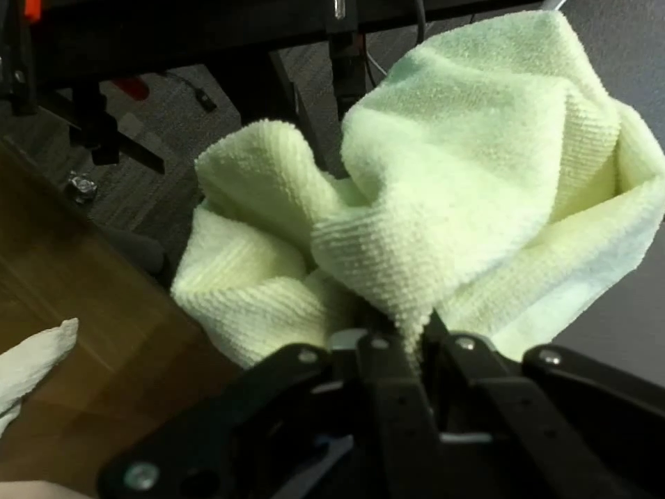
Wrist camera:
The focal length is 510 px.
How far from the camera would you say the backrest at (654, 311) is?
A. 70.1 cm
B. 115.2 cm
A
What's the depth of pixel (79, 59) in this frame?
A. 63.2 cm
B. 20.3 cm
C. 35.8 cm
D. 11.5 cm
C
Estimate the camera's range to pixel (341, 196).
A. 24.4 cm
B. 15.5 cm
B
